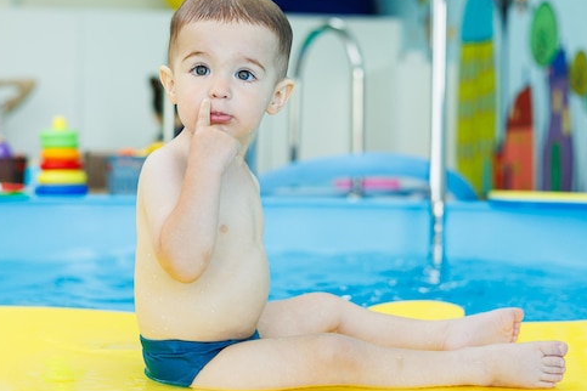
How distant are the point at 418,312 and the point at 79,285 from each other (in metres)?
0.78

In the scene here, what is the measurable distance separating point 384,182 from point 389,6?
2698 millimetres

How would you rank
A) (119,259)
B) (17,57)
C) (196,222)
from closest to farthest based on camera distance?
1. (196,222)
2. (119,259)
3. (17,57)

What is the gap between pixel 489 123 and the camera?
16.7ft

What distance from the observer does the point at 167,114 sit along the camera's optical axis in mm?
3264

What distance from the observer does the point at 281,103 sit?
1.30 metres

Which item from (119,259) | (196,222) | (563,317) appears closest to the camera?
(196,222)

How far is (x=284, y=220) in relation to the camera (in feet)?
9.55

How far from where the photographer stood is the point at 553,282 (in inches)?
90.1

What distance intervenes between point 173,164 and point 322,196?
95.6 inches

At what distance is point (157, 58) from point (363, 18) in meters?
1.33

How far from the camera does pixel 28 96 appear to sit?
612 cm

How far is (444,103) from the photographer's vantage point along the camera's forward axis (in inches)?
105

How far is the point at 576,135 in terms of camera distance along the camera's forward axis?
13.2 feet

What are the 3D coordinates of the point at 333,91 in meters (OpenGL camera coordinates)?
(0.25, 0.65, -6.30)

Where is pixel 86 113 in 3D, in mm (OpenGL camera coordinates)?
(-1279, 508, -6268)

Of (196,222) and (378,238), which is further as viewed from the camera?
(378,238)

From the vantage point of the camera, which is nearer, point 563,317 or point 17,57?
point 563,317

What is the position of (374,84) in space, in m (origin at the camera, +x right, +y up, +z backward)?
(0.47, 0.64, -5.85)

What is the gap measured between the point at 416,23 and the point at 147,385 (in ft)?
16.9

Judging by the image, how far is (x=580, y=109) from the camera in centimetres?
400

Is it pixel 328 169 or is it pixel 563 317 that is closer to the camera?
pixel 563 317

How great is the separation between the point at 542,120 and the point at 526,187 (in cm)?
37
